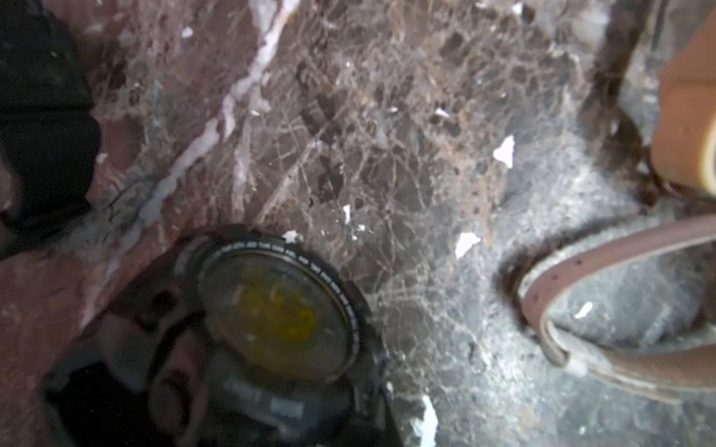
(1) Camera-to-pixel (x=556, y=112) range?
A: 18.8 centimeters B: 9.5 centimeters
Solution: B: 9.5 centimeters
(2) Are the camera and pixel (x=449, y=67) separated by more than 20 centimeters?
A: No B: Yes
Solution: A: No
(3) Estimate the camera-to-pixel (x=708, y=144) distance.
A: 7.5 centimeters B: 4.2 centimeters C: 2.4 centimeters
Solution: A: 7.5 centimeters
